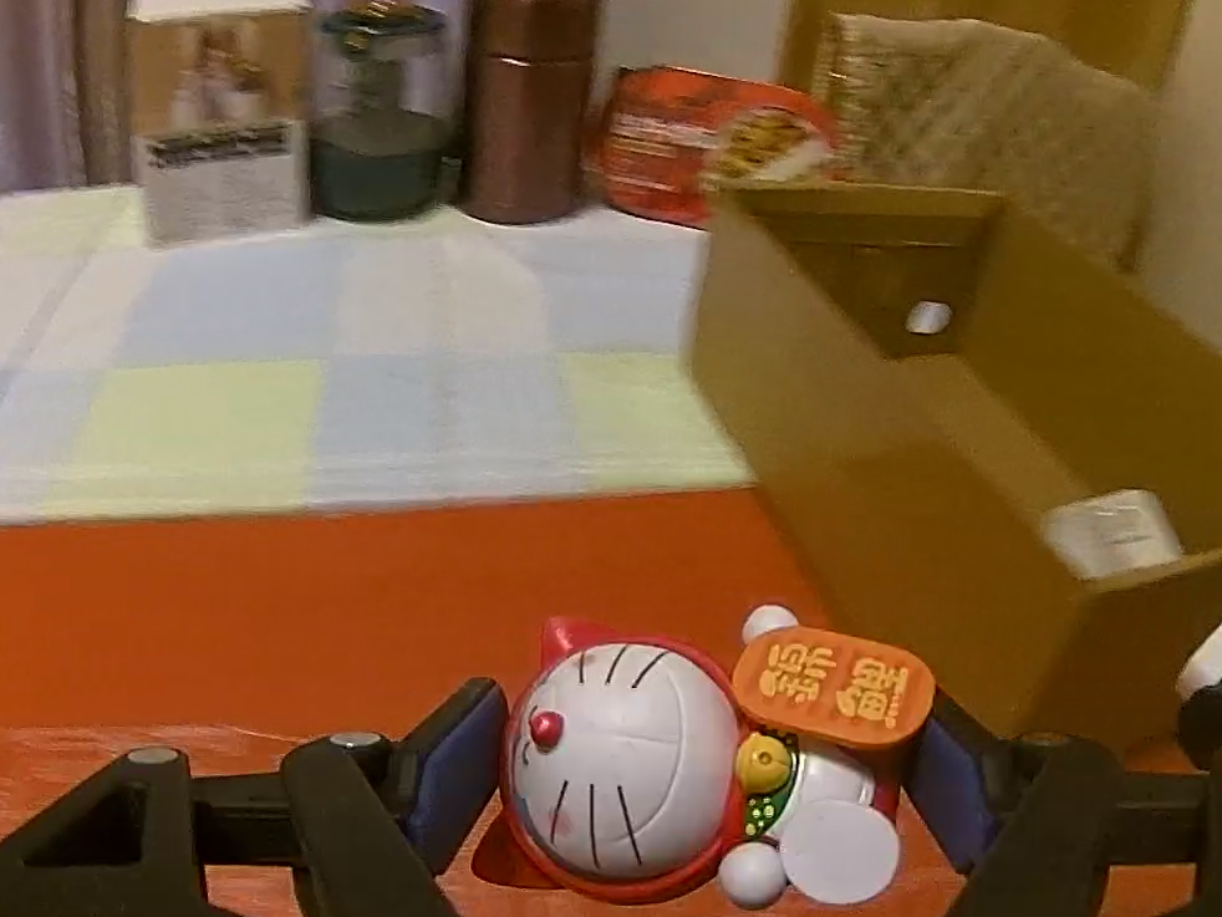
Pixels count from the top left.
If this photo were printed on clear film and viewed from the front, would the orange plaque be on the right or left of the brown metal canister?
right

With pixel rows counted downward from the top edge, which has the larger row number, the brown metal canister or the orange plaque?
the orange plaque

If a lid made to fit the orange plaque were put over the brown metal canister, would it be too small?
yes

If a gripper carried one of them right in front of its camera, which would leave less of the scene visible, the orange plaque or the brown metal canister?
the brown metal canister

Would the orange plaque take up more of the picture if it were relocated to the brown metal canister's position?
no

The orange plaque is not as close as the brown metal canister to which side edge of the photo, right or left?
left

